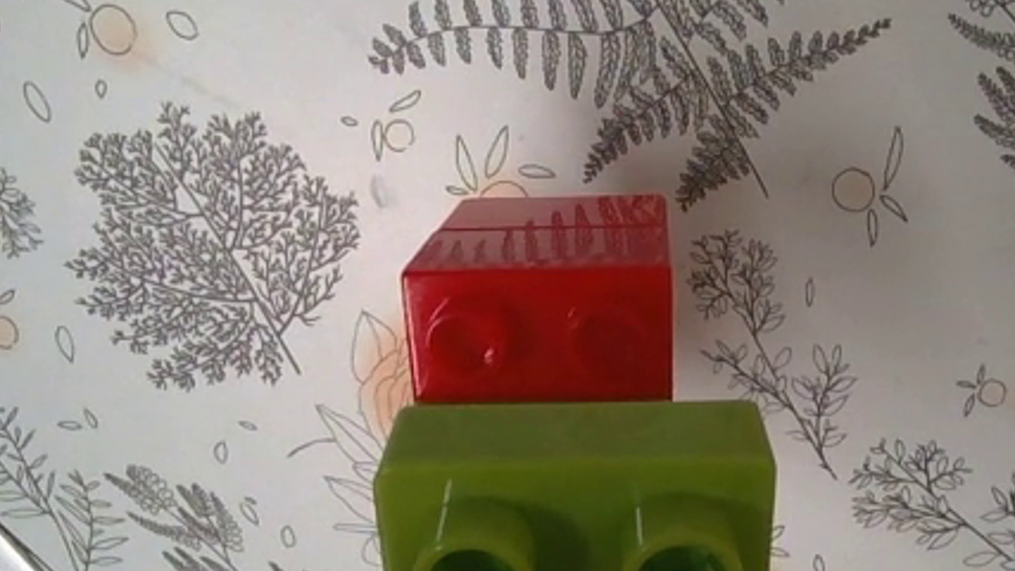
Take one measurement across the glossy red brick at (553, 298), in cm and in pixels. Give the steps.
True size ≈ 3.0 cm
Opposite edges: (405, 301), (671, 297)
Size in the image = √((671 − 405)² + (301 − 297)²) = 266 px
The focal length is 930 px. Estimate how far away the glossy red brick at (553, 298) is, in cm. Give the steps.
Distance = focal length × true size ÷ size in the image = 930 × 3.0 ÷ 266 = 10.5 cm
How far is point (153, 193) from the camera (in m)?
0.187
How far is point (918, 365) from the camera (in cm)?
18.7
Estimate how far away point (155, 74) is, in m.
0.178
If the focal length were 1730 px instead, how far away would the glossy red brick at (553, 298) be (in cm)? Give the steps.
Distance = focal length × true size ÷ size in the image = 1730 × 3.0 ÷ 266 = 19.5 cm
